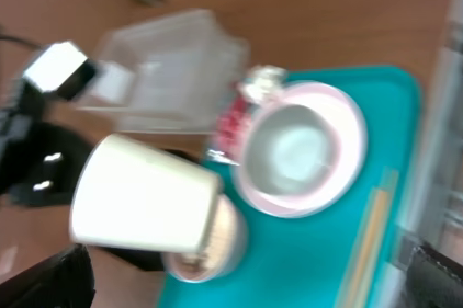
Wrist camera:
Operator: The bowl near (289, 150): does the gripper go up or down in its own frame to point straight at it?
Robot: Down.
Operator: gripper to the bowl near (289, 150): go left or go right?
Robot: Right.
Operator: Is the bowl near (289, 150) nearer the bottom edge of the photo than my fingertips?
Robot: No.
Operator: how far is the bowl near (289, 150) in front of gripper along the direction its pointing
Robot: Approx. 36.0 cm.
